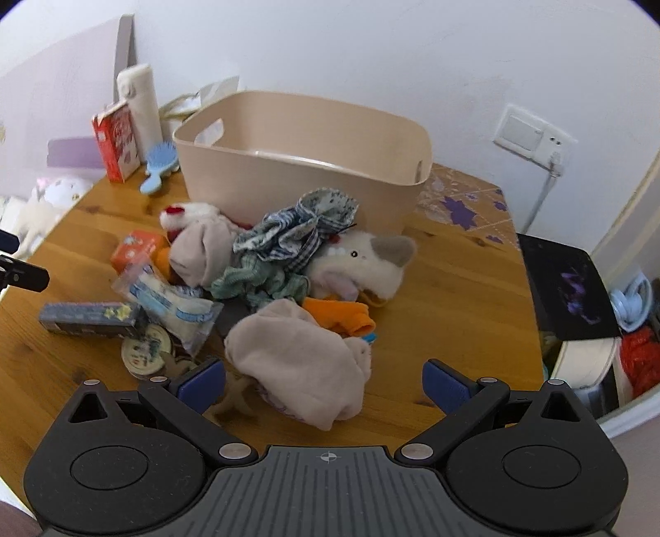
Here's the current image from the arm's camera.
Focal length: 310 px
Q1. From where the camera is, is the point at [433, 314] the more distant one compared to the point at [279, 255]? (yes/no)
A1. Yes.

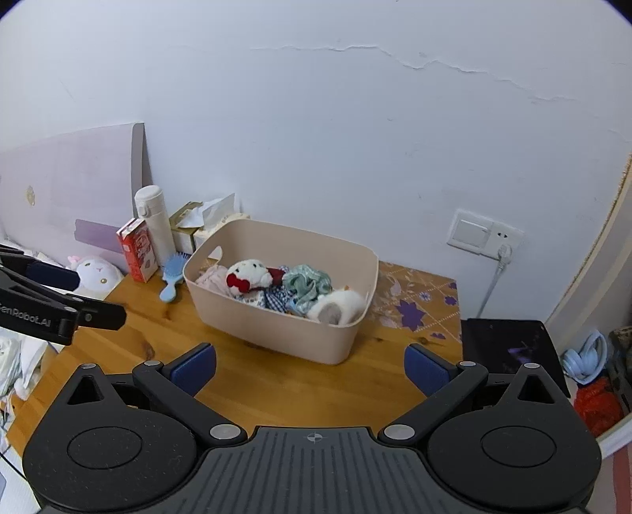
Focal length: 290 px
Q2. From where the camera is, is the point at [141, 116] the more distant one compared to the point at [508, 60]? (yes/no)
A2. Yes.

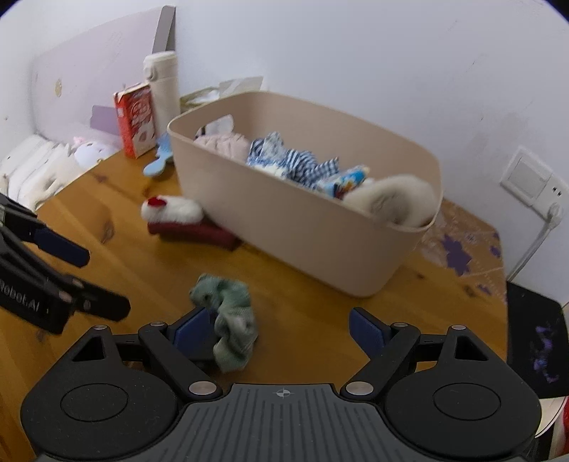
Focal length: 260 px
Q3. From where the camera is, is the point at [270, 342] the more distant one compared to the point at [290, 38]? (yes/no)
A3. No.

